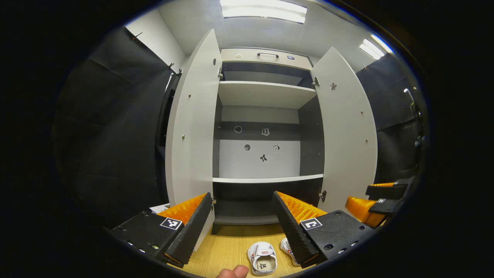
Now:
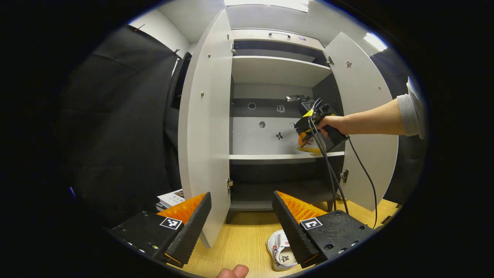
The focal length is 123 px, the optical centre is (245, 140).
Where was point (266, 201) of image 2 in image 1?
[247, 217]
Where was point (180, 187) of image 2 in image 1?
[167, 200]
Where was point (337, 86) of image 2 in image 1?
[320, 109]
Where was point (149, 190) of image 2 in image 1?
[142, 201]
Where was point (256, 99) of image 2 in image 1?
[242, 122]
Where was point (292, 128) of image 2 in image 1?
[276, 151]
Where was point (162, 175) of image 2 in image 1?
[154, 188]
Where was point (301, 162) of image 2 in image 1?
[283, 185]
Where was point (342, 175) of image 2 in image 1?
[321, 195]
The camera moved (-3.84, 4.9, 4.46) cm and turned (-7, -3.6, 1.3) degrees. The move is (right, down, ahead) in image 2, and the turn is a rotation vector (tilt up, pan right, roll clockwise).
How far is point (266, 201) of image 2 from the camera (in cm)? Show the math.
Match in image 1: (247, 217)
Lens distortion: too large to triangulate
Estimated depth: about 39.3 cm
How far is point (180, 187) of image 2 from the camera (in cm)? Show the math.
Match in image 1: (167, 200)
Lens distortion: too large to triangulate
Estimated depth: about 78.8 cm
